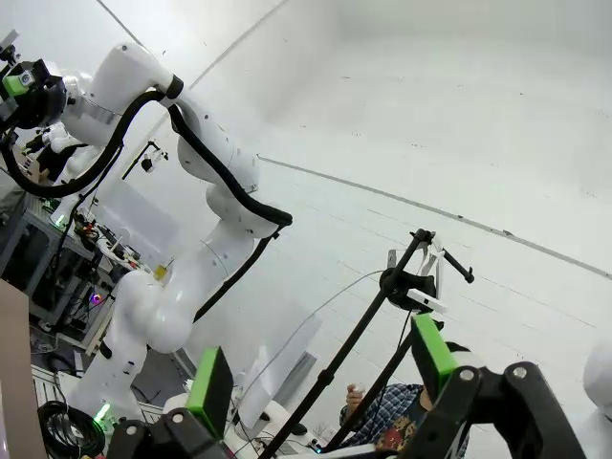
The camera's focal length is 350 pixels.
(1) Distance of pixel (x=176, y=366) from camera < 5 meters?
A: No
B: Yes
Solution: B
(2) Does the camera see pixel (x=21, y=218) from a shorter distance than pixel (x=16, y=301)?
A: Yes
B: No
Solution: B
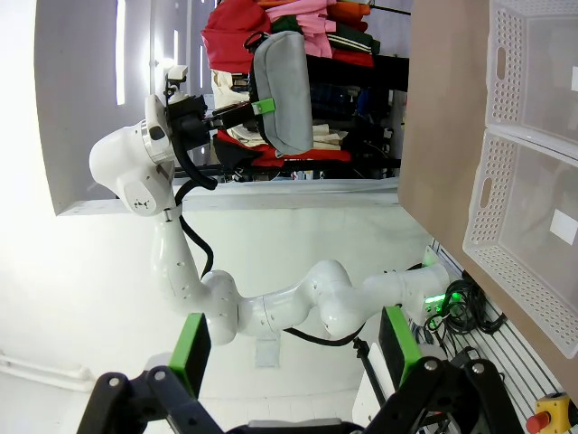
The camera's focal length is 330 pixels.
(3) Distance of pixel (x=280, y=57) from camera < 1 meter?
A: Yes
B: No
Solution: A
(4) Does the camera see pixel (x=163, y=33) from a shorter distance than pixel (x=80, y=132)?
A: No
B: Yes
Solution: A
